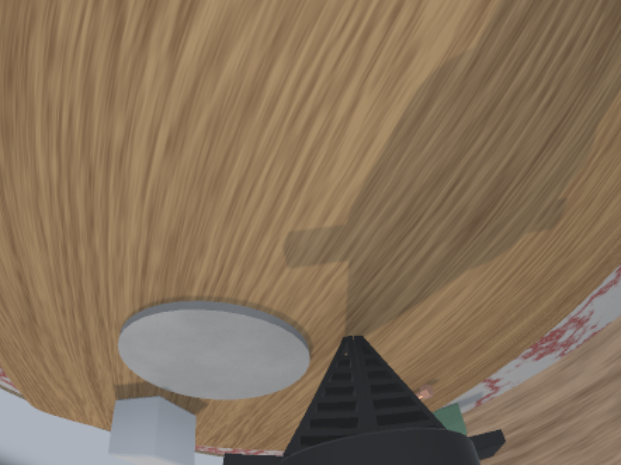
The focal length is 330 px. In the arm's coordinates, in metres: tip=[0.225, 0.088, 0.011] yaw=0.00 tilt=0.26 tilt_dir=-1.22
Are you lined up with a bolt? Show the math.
Bolt: at (425, 392)
Where the gripper would land: (351, 337)
Offset right in the image ≈ 0.059 m
Offset up in the image ≈ -0.081 m
Image right, in the arm's axes = (cos(yaw), sin(yaw)) = (cos(0.00), sin(0.00)) = (1.000, 0.000)
Image up, in the arm's axes = (-sin(yaw), cos(yaw)) = (0.000, 1.000)
Move = offset right × image right + offset up × image up = 0.059 × (1.000, 0.000) + (-0.081) × (0.000, 1.000) = (0.059, -0.081) m
Goal = tip + move = (0.225, 0.088) + (0.059, -0.081) = (0.284, 0.007) m
Length of the move = √(0.059² + (-0.081)²) = 0.100 m
Lined up (within 0.02 m)? 0.100 ≥ 0.02, so no
